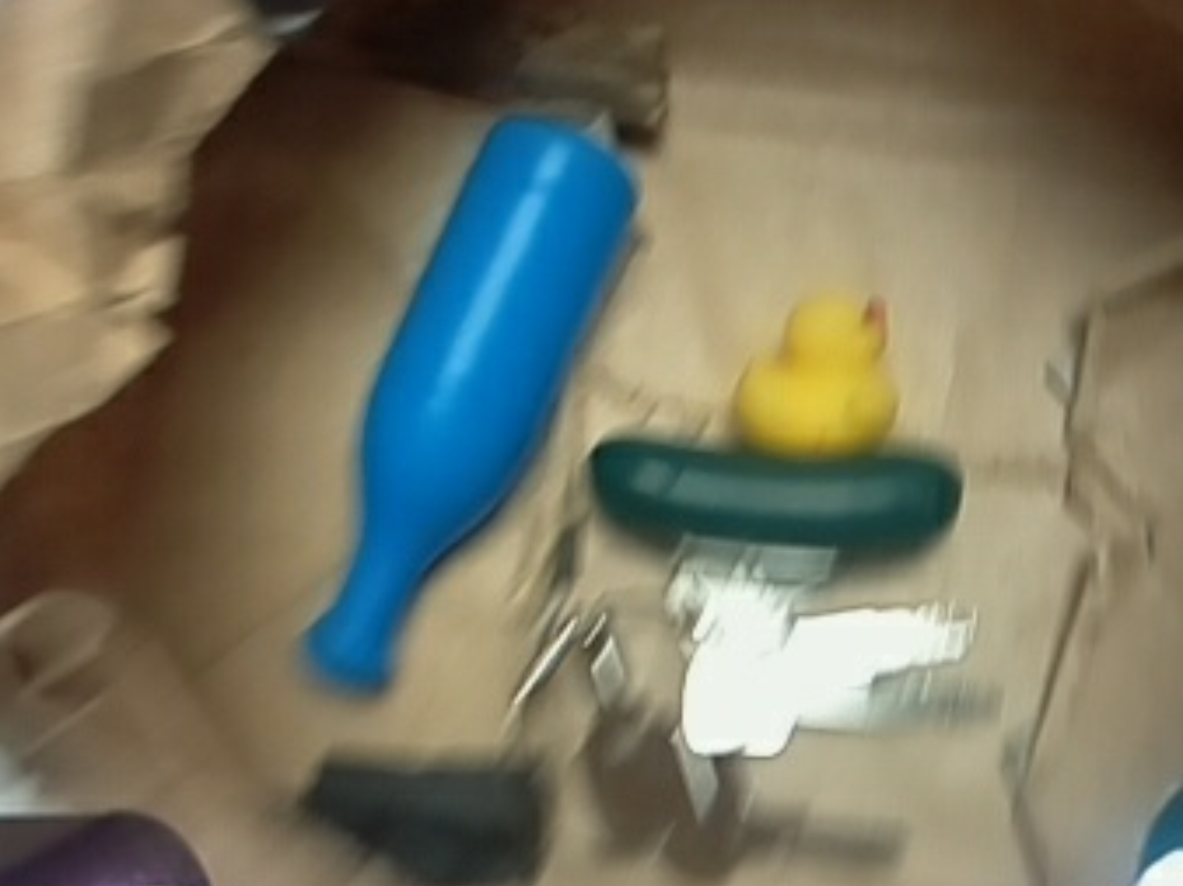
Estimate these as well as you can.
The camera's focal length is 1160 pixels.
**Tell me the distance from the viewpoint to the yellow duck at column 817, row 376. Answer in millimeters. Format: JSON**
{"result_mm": 223}

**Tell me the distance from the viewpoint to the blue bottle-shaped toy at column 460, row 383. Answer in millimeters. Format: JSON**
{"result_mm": 213}

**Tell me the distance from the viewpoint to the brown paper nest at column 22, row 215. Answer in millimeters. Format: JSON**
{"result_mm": 154}

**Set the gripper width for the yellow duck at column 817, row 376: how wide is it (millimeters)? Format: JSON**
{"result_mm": 29}

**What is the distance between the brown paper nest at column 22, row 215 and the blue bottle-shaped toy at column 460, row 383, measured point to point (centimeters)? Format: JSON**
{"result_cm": 8.0}

